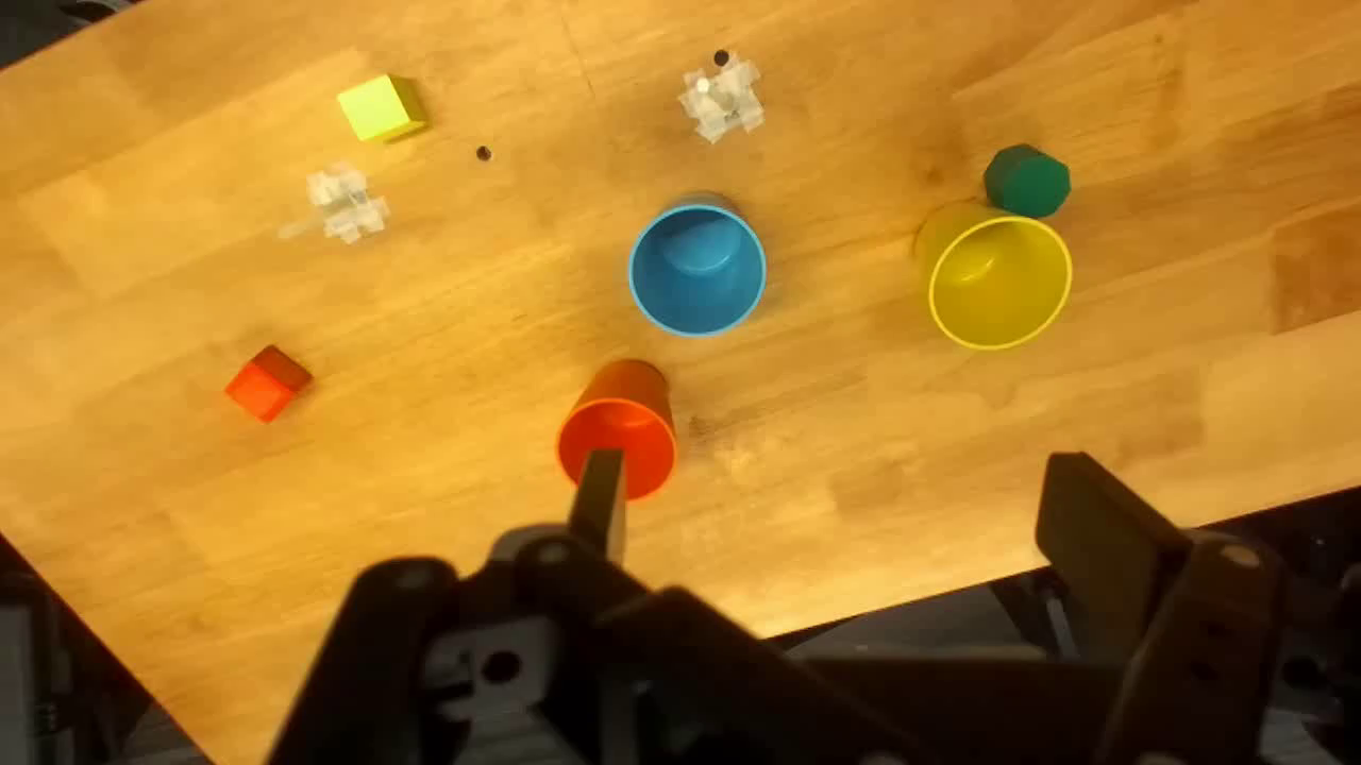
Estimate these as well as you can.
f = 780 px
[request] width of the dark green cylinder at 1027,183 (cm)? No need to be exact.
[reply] Approx. 5 centimeters.
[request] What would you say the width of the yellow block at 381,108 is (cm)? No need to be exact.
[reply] Approx. 4 centimeters.
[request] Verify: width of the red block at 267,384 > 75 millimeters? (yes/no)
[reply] No.
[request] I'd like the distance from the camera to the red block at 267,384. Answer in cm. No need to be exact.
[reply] Approx. 54 centimeters.
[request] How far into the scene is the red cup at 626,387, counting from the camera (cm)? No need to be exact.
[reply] Approx. 50 centimeters.
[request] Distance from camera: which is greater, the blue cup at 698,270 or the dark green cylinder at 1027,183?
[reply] The blue cup.
